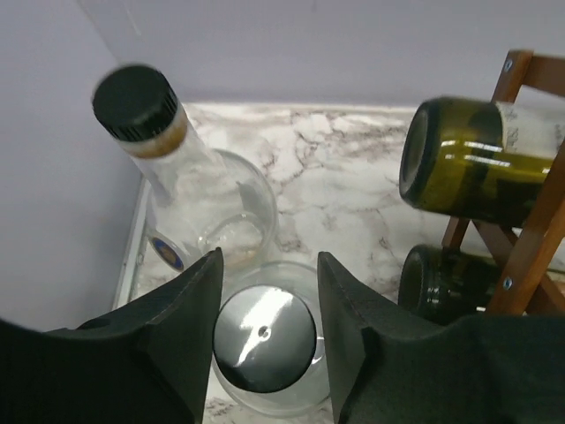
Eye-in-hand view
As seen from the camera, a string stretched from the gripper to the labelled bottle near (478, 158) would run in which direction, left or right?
Right
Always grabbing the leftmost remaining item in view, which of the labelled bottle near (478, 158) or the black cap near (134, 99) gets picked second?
The labelled bottle
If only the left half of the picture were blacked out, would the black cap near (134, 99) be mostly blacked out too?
Yes
